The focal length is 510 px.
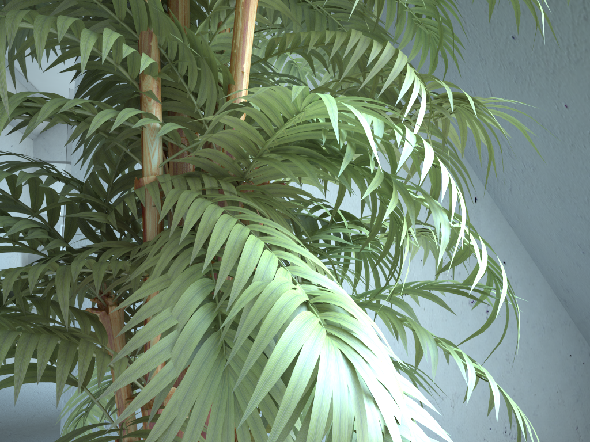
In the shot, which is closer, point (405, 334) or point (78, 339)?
point (78, 339)

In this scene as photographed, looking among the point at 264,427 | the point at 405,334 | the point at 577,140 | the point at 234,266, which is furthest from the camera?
the point at 577,140

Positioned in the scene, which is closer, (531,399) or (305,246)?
(305,246)

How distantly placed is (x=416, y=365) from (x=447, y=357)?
0.14 ft

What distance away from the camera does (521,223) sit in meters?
1.82

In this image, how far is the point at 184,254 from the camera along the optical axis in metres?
0.43

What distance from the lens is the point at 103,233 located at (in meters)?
0.60

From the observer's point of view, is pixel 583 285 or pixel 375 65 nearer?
pixel 375 65

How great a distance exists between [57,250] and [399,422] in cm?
44

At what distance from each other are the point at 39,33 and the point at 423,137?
5.15ft

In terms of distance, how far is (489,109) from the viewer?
711 mm

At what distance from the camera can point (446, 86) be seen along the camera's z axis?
652 mm

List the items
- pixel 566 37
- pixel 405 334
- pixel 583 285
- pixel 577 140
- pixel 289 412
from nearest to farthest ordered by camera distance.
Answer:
pixel 289 412
pixel 405 334
pixel 566 37
pixel 577 140
pixel 583 285

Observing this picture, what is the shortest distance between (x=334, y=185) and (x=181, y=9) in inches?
45.8

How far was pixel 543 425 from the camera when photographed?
6.16ft

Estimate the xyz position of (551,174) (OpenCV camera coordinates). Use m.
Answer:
(0.77, -0.14, 1.53)

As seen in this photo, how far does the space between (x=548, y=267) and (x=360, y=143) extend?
1.61 meters

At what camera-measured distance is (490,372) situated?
1.85 metres

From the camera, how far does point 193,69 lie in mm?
569

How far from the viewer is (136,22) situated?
56 centimetres

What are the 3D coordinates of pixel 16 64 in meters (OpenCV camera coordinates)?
(-0.87, -0.49, 1.59)

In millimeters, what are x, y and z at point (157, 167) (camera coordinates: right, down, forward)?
(-153, -60, 568)

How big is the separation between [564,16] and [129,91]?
3.26 feet
